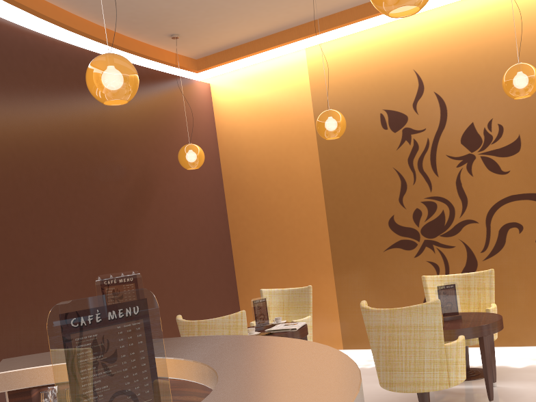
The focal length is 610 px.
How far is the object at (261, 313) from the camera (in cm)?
625.6
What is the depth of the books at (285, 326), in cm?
609.4
